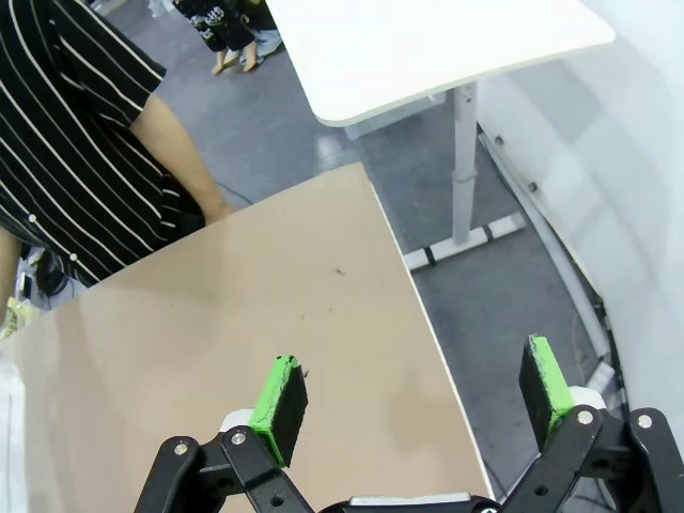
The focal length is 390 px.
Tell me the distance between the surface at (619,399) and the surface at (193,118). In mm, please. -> Around 2524 millimeters
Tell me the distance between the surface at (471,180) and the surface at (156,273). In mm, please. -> Around 858 millimeters
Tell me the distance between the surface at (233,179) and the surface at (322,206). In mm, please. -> Around 1475 millimeters
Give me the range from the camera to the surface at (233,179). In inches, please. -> Around 72.5 inches
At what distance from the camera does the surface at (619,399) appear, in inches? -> Around 35.3 inches
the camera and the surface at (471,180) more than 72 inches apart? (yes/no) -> No
